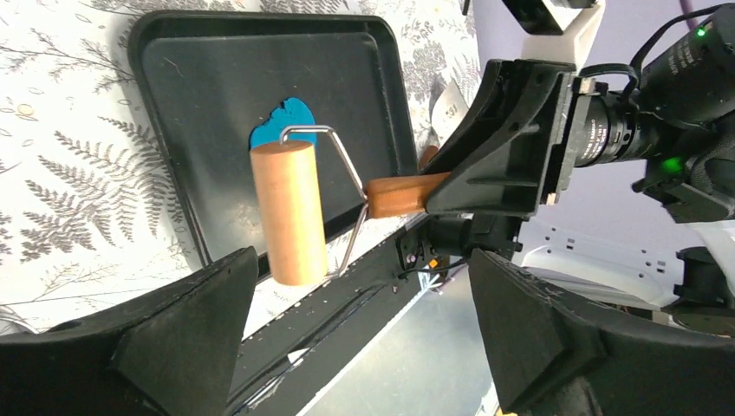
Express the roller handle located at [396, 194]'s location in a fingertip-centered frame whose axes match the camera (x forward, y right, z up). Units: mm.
(108, 21, 31)
